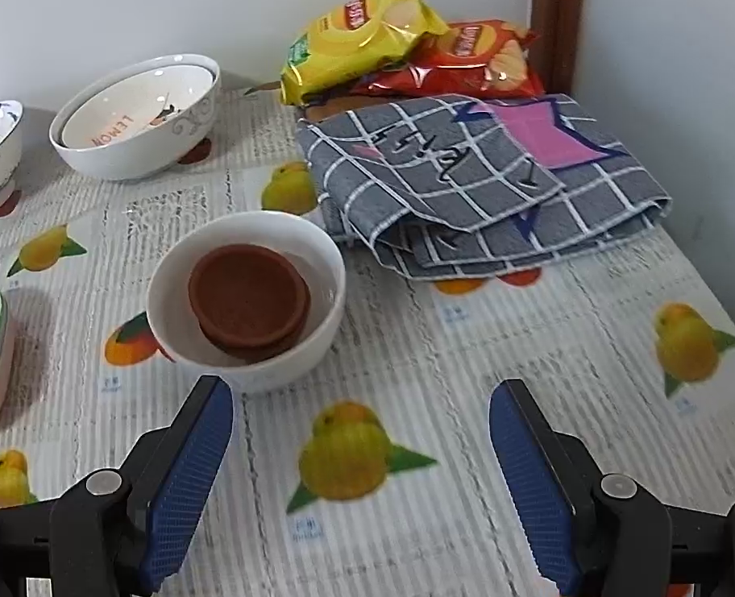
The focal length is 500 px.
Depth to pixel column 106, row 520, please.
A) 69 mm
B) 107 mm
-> A
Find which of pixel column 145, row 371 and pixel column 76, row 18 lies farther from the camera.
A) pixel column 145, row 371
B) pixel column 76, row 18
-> B
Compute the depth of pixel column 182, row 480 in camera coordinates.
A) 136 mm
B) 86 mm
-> B
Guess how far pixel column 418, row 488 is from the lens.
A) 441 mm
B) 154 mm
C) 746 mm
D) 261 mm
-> D
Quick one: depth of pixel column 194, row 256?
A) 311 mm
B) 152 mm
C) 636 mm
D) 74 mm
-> A
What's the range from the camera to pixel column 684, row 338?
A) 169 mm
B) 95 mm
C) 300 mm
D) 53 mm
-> C
